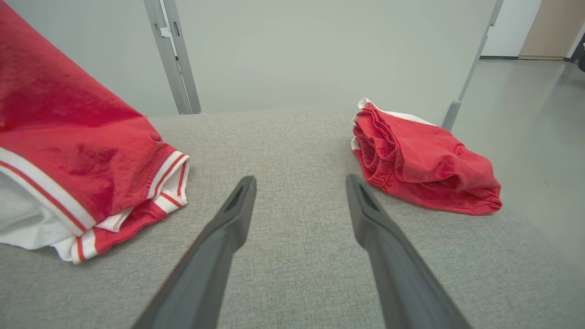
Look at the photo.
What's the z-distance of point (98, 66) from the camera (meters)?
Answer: Point (98, 66) appears at a camera distance of 0.632 m.
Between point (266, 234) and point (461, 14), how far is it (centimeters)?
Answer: Point (266, 234) lies at a distance from point (461, 14) of about 91.5 cm.
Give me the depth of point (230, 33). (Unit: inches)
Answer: Measured from the camera, point (230, 33) is 25.3 in away.
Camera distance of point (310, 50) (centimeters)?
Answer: The camera sees point (310, 50) at a depth of 69.8 cm.
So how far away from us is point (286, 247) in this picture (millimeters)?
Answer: Point (286, 247) is at a depth of 198 mm.
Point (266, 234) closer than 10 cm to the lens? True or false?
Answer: False
